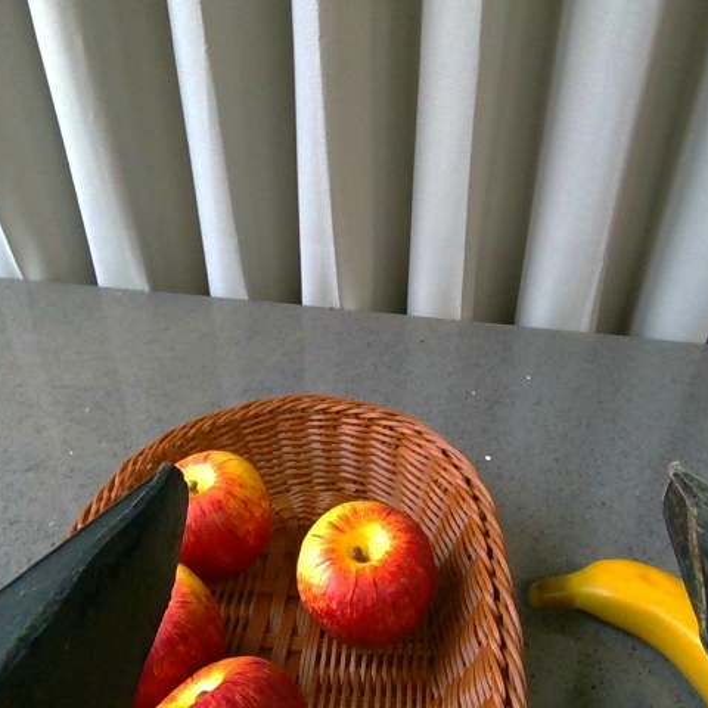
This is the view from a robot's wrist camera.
Q: In this image, is the red apple at [365, 574] narrower than 3.8 cm?
A: no
Q: Need to know the nearer one: the red apple at [365, 574] or the wicker basket.
A: the red apple
